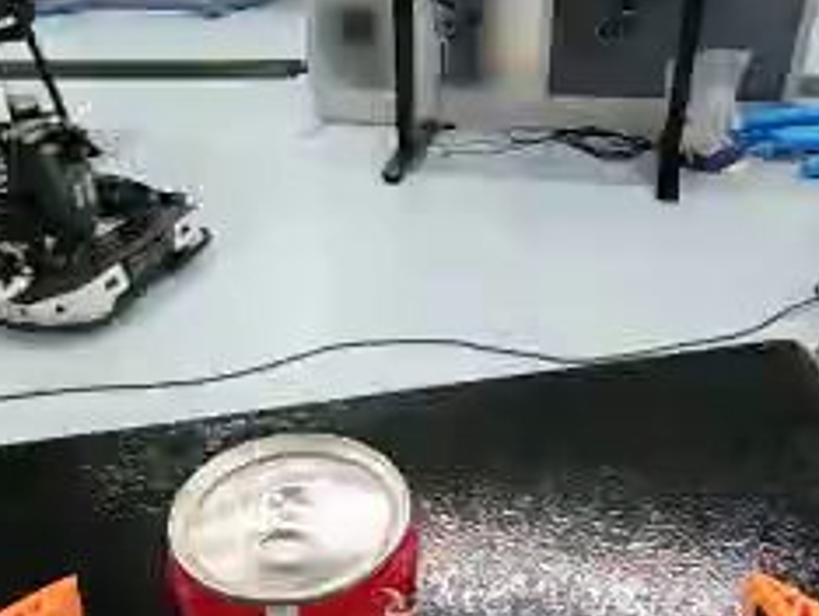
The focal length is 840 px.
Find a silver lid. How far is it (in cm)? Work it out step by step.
Location: (292, 523)
Endpoints: (173, 518), (407, 518)
Size in pixels = 407 − 173 = 234 px
True size ≈ 5.1 cm
Distance = focal length × true size / size in pixels = 840 × 5.1 / 234 = 18.3 cm
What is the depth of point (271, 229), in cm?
247.2
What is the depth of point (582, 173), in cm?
279.3
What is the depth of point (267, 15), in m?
4.61
